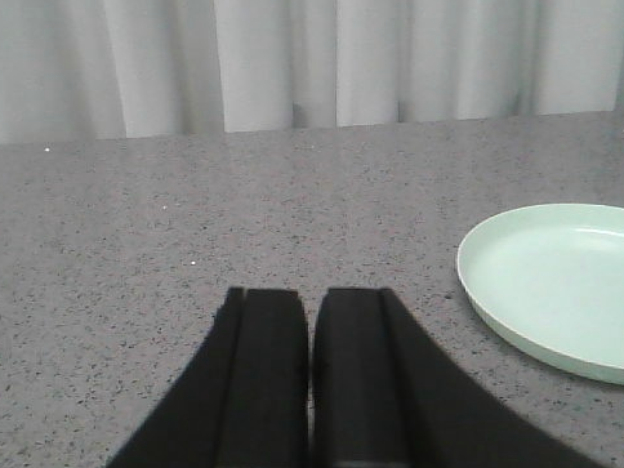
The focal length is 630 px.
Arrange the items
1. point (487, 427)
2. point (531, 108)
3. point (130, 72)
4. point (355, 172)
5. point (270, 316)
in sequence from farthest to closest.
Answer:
point (531, 108) > point (130, 72) > point (355, 172) > point (270, 316) > point (487, 427)

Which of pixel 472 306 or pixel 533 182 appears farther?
pixel 533 182

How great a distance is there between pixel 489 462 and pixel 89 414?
32.8cm

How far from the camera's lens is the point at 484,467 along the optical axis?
0.067m

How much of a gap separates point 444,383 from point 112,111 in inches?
28.33

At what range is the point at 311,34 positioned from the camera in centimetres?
70.8

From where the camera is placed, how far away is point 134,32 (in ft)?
2.201

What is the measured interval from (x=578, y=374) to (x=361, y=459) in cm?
31.6

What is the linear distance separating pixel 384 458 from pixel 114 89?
0.712 meters

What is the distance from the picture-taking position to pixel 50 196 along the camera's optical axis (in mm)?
600

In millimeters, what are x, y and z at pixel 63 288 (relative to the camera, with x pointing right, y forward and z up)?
(-179, 464, -39)

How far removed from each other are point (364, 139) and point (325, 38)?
0.423 ft

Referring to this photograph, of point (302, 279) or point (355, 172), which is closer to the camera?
point (302, 279)

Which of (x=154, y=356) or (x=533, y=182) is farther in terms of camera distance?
(x=533, y=182)

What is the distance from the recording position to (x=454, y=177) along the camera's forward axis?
58.9cm

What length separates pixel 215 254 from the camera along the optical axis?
49.1cm

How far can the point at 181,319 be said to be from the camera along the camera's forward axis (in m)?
0.424

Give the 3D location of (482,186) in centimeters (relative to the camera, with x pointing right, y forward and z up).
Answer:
(15.4, 57.0, 4.3)

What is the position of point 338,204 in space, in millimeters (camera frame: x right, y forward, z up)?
(23, 555, 26)

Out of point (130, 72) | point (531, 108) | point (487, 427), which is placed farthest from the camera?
point (531, 108)

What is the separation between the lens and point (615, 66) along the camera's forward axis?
0.698m

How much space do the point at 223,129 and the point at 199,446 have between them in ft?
2.257

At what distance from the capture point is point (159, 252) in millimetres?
500
